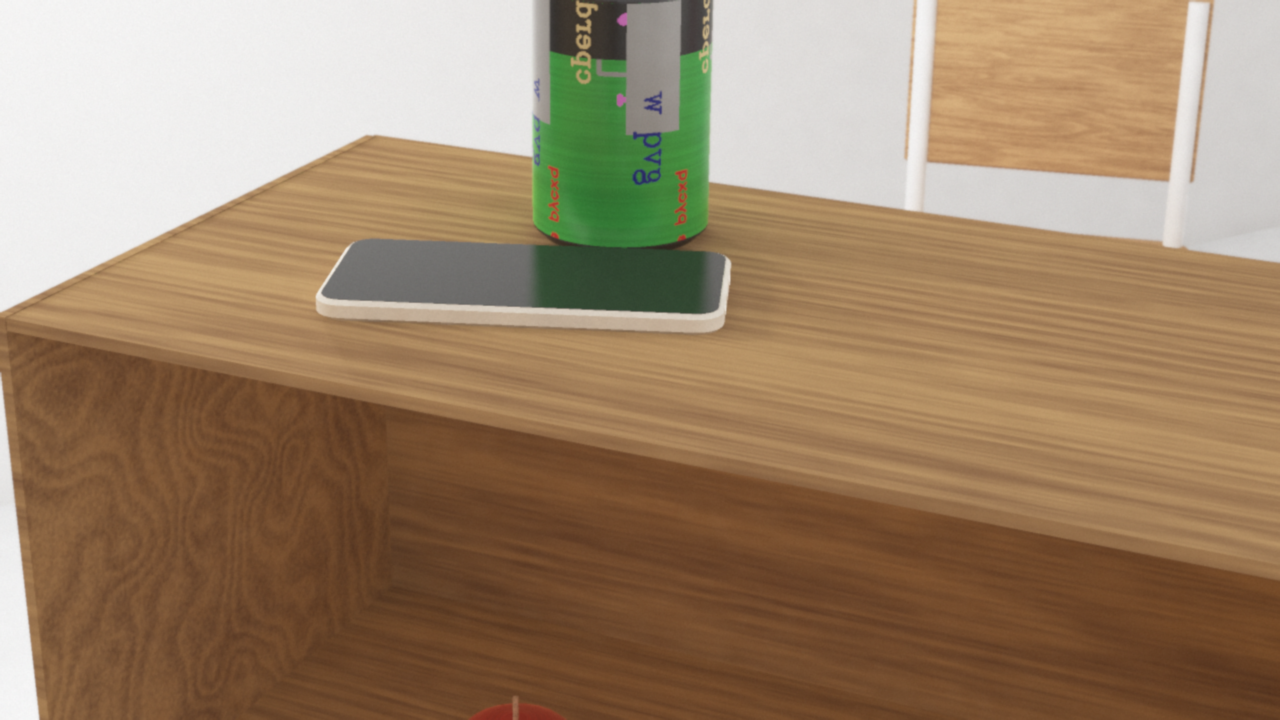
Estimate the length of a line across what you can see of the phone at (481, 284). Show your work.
Actual span ~ 15.4 cm
Endpoints: (327, 278), (727, 294)
Span in pixels = sqrt((727 - 327)**2 + (294 - 278)**2) = 400 px
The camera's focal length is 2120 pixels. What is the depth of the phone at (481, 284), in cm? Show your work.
Depth = focal length * actual span / span in pixels = 2120 * 15.4 / 400 = 81.6 cm
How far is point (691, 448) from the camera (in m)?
0.694
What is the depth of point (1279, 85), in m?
4.506
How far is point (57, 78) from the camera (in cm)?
312.8
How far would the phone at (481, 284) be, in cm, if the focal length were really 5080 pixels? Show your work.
Depth = focal length * actual span / span in pixels = 5080 * 15.4 / 400 = 195.6 cm
